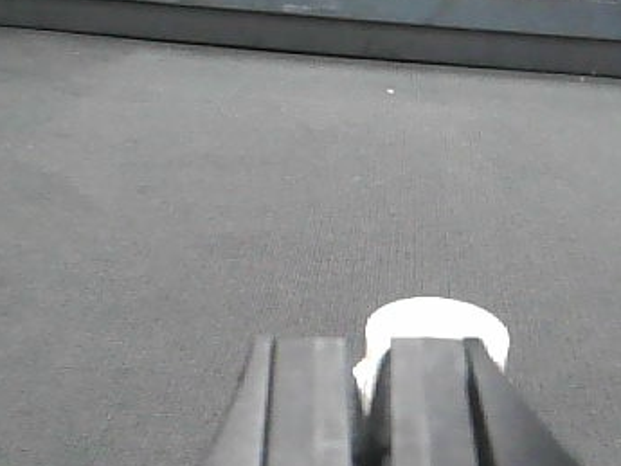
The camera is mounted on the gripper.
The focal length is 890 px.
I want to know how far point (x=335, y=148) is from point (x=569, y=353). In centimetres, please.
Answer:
29.2 cm
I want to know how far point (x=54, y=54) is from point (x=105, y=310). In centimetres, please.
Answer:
50.7 cm
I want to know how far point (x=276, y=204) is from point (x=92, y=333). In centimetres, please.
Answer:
18.0 cm
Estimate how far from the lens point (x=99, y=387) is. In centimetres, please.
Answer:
38.7 cm
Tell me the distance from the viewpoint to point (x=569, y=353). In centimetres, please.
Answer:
42.2 cm
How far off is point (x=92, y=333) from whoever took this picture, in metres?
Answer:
0.424 m
